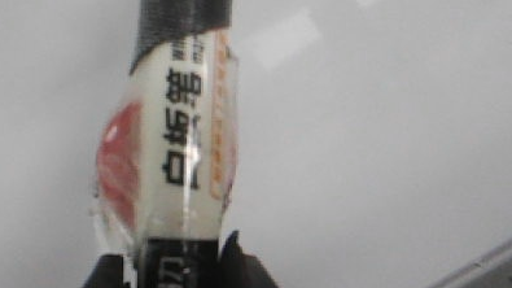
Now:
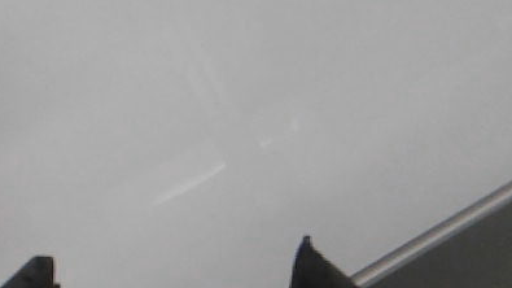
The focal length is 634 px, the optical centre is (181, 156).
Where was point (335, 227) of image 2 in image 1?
[477, 196]
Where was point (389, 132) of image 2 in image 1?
out of view
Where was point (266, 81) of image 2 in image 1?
[388, 49]
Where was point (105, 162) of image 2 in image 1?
hidden
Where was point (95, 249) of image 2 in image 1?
hidden
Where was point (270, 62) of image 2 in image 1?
[393, 25]
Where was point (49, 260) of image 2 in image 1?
on the gripper
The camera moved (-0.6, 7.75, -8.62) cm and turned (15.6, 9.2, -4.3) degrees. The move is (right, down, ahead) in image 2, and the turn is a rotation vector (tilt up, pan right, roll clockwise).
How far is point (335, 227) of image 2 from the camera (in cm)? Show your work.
Match in image 1: (477, 196)
Lens distortion: small
Without the rotation = (477, 196) rotated by (-15.6, -9.2, 4.3) degrees = (363, 388)
Parallax in y = 388 − 227 = 161 px
Pixels from centre = 388 − 156 = 232 px
Depth = (focal length × move down − pixels from centre × move ahead) / parallax = (634 × 7.75 − 232 × (-8.62)) / 161 = (4913.5 − (-1999.84)) / 161 = 6913.34 / 161 = 42.9 cm
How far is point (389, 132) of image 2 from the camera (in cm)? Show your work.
Match in image 1: out of view, so can't triangulate
Estimated depth ≈ 41.0 cm
